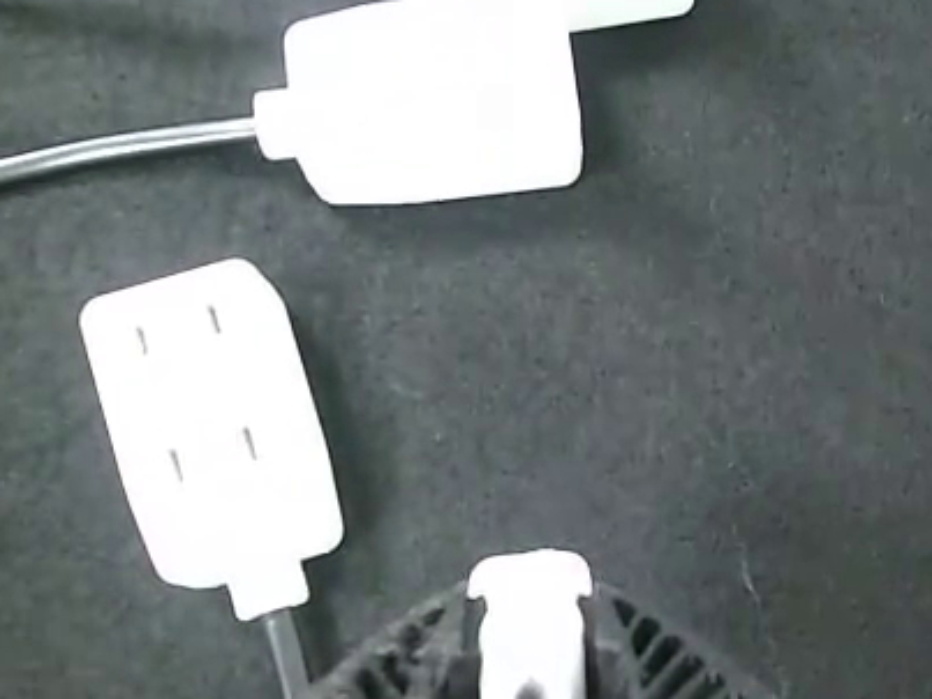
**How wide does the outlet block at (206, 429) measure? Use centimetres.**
3.1 centimetres

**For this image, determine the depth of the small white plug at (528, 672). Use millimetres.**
122 millimetres

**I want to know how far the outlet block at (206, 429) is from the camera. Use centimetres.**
16.5 centimetres

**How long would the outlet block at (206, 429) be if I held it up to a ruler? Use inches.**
2.2 inches

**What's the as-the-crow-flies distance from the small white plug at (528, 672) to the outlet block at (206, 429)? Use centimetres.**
7.5 centimetres

